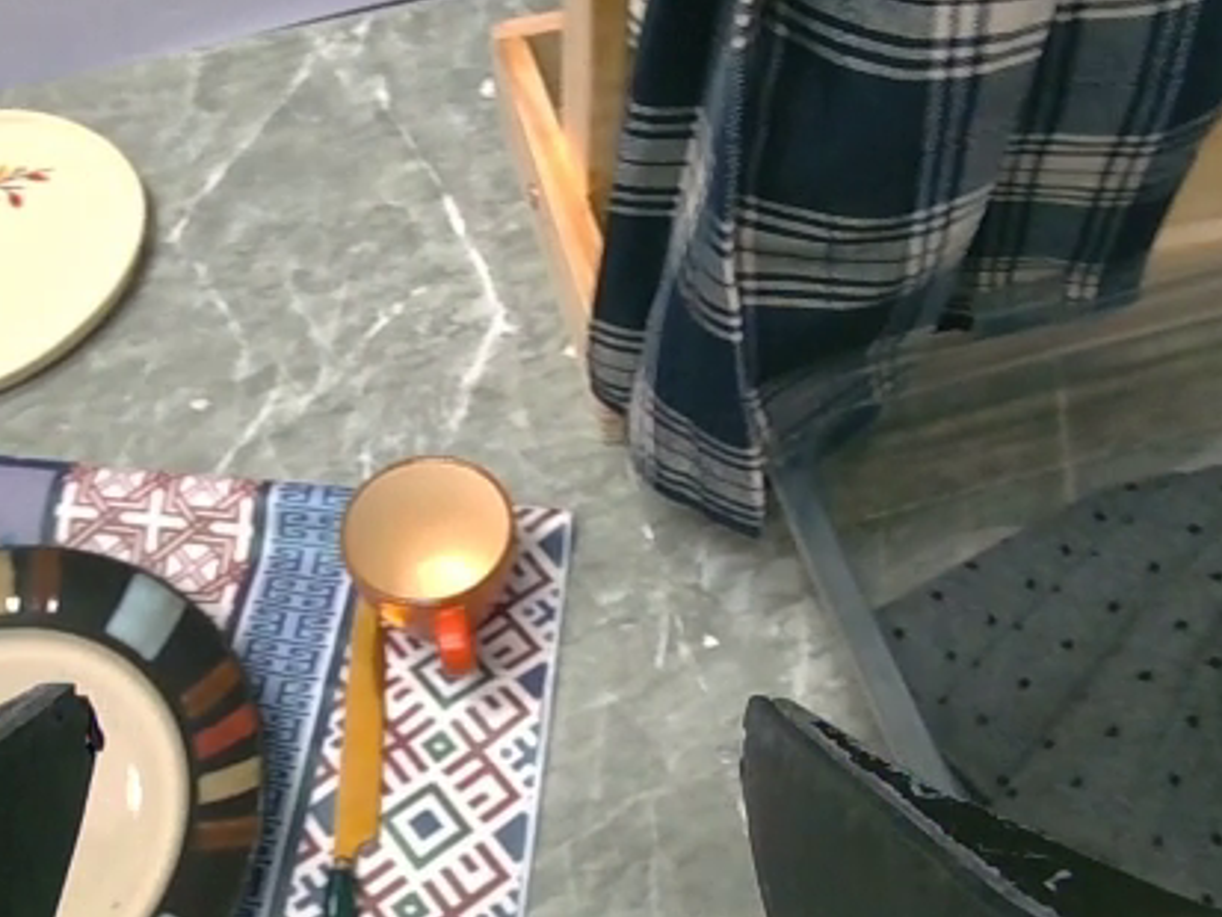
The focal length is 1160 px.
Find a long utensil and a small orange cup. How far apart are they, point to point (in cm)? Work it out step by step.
Long utensil: at (362, 758), depth ~ 43.6 cm
Small orange cup: at (427, 530), depth ~ 42.8 cm
Difference across the image ~ 8.9 cm
Depth difference = 43.6 - 42.8 = 0.8 cm
Straight-line distance = sqrt(difference across the image**2 + depth difference**2) = sqrt(8.9**2 + 0.8**2) = 8.9 cm
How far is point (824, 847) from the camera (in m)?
0.116
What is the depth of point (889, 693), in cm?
35.3
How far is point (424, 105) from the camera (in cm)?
63.8
